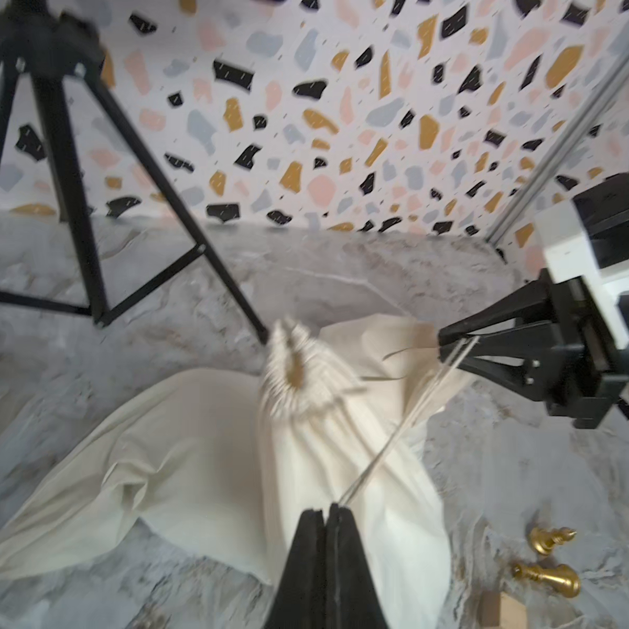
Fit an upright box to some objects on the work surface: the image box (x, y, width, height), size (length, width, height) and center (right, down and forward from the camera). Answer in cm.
- gold chess piece: [512, 562, 68, 36]; [7.1, 2.2, 2.6]; [25.7, 27.3, 37.7] cm
- gold chess piece: [529, 527, 47, 30]; [2.2, 2.1, 4.5]; [27.3, 24.8, 39.3] cm

